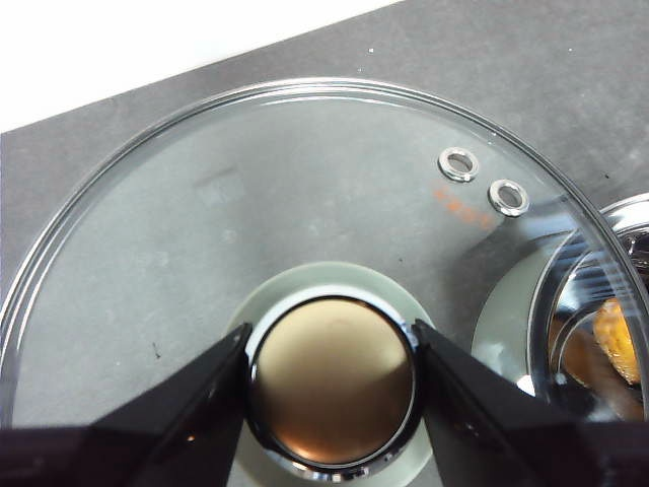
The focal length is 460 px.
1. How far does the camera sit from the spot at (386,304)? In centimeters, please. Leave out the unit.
11
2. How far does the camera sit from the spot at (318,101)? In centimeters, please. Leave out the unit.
19
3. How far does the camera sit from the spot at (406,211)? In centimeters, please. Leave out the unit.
46
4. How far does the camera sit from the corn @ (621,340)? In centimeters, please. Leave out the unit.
32
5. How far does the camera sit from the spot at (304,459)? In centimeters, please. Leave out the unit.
10
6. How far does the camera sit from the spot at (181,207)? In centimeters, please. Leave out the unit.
47
